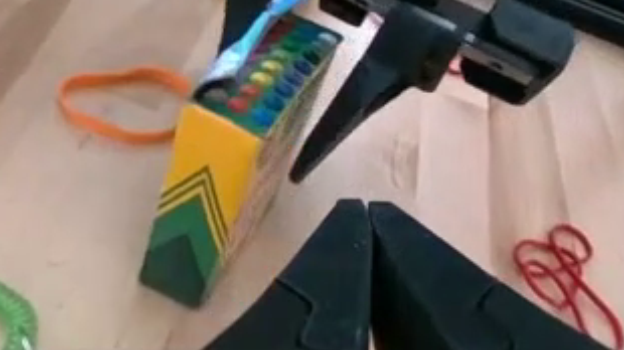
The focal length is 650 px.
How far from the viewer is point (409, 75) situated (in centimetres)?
24.6

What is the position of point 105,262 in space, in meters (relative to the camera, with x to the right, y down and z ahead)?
(-0.081, 0.034, 0.259)

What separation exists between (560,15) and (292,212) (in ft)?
1.164

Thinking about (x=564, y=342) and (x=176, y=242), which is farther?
(x=176, y=242)

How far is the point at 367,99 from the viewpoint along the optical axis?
0.245 m

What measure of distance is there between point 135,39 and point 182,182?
6.79 inches

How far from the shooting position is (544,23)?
23.6 cm

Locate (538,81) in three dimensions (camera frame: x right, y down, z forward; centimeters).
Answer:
(8.7, -3.6, 24.8)

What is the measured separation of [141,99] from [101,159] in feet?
0.151

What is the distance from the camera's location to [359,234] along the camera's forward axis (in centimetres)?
9.1

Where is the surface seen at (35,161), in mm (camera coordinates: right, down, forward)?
(-120, -6, 280)

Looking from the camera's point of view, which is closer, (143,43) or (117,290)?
(117,290)

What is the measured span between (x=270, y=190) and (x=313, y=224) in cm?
4.9

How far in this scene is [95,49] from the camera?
0.341m

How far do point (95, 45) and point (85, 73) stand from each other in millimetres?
24

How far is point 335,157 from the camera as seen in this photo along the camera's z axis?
1.117ft

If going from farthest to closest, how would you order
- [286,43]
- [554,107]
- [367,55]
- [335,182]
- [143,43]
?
1. [554,107]
2. [143,43]
3. [335,182]
4. [367,55]
5. [286,43]

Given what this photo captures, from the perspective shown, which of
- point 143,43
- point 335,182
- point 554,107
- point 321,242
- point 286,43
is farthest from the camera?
point 554,107

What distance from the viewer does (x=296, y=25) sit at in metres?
0.231

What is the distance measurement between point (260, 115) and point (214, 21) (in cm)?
21.2

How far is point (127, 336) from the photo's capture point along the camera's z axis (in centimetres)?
24.2

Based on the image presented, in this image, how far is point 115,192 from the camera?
0.929 ft

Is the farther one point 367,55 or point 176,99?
point 176,99
